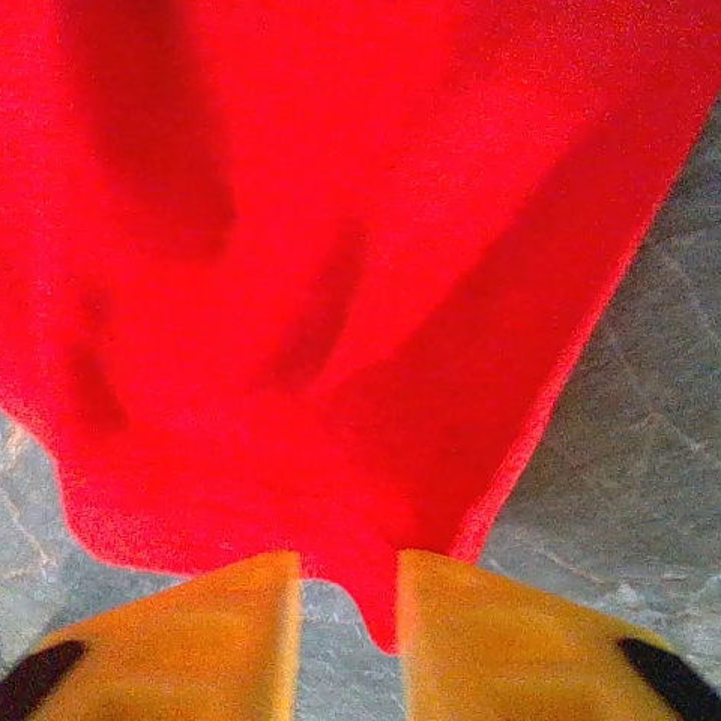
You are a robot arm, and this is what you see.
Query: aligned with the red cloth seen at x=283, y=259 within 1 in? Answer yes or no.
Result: No
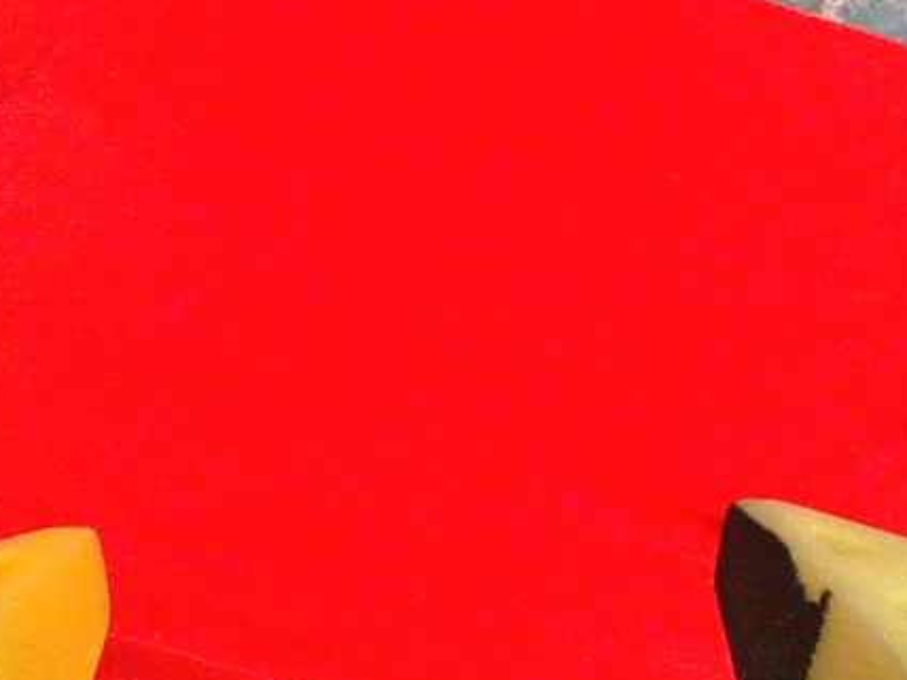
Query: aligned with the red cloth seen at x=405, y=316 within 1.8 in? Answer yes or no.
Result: No
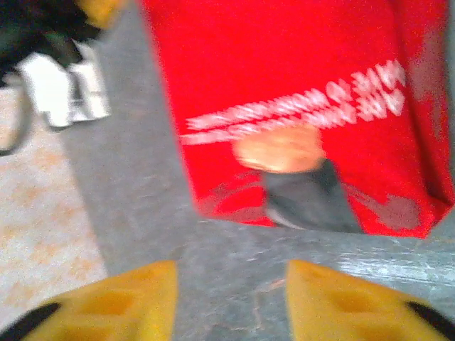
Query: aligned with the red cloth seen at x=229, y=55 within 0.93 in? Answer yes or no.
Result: No
